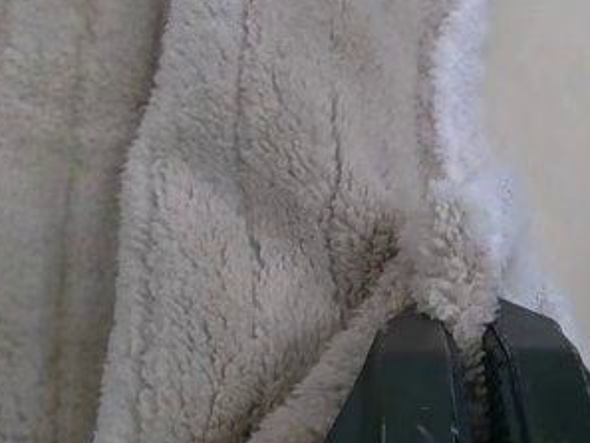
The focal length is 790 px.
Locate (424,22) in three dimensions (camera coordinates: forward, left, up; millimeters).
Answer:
(121, -20, 31)

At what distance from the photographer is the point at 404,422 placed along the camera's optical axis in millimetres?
65

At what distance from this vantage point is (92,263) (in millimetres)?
102

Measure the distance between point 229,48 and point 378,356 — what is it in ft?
0.169

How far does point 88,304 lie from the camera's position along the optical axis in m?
0.099

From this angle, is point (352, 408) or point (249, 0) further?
point (249, 0)

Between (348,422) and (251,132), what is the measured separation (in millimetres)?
45

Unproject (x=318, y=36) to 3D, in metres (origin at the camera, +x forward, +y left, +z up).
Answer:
(0.109, -0.004, 0.025)

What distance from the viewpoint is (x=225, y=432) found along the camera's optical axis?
0.083 metres

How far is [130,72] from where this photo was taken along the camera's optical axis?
0.378 feet

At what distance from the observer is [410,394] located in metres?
0.068

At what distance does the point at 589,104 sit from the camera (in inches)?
5.27

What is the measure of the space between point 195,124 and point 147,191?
1.1 cm

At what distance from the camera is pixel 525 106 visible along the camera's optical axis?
13.1 centimetres

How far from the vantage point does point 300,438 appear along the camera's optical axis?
0.254 ft

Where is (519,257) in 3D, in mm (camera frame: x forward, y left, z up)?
(103, -30, -5)

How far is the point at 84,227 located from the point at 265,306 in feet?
0.091

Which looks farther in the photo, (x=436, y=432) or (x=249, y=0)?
(x=249, y=0)

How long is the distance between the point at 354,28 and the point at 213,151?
0.029 m

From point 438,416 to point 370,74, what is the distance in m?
0.058

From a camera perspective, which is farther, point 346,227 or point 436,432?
point 346,227
